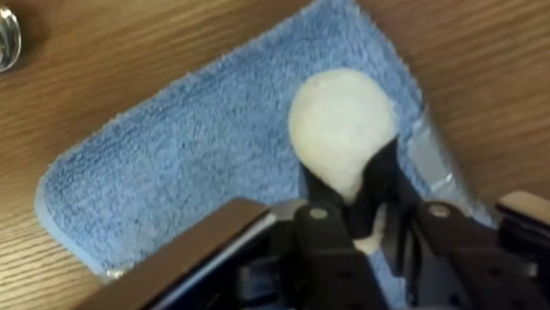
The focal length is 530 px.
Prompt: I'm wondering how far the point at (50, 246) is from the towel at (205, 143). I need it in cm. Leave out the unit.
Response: 12.4

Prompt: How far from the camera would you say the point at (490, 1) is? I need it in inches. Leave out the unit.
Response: 8.5

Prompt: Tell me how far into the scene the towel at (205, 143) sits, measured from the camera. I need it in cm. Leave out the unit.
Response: 22.9

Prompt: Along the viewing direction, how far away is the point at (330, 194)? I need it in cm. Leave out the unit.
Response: 14.8

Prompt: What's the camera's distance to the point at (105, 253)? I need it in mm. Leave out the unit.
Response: 257

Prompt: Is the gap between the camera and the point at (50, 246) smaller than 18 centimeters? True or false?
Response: false

